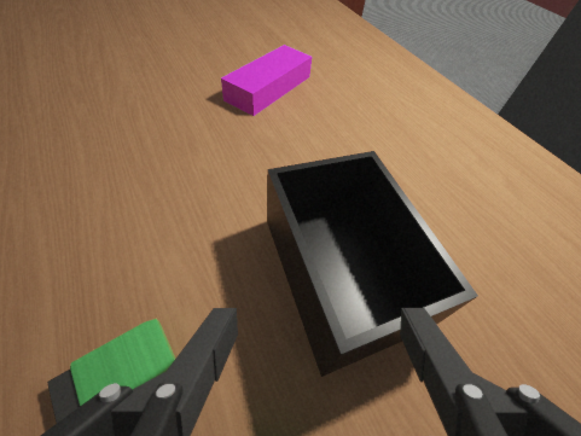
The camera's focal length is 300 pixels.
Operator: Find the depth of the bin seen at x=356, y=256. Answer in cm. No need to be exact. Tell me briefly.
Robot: It's roughly 22 cm from the lens.
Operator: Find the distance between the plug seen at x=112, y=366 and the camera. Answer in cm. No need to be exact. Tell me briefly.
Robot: It's about 16 cm away.
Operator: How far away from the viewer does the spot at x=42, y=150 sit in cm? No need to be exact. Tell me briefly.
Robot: I'd say 26 cm.
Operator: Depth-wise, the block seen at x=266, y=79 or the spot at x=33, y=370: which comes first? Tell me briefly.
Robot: That would be the spot at x=33, y=370.
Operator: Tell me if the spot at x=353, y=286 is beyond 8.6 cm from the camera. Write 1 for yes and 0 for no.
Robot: 1
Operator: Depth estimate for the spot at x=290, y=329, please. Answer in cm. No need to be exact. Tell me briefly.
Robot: The camera is 19 cm from the spot at x=290, y=329.
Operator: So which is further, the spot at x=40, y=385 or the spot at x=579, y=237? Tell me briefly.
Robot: The spot at x=579, y=237, it's more distant.
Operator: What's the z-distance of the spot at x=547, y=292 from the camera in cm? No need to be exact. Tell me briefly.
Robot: 21 cm, roughly.
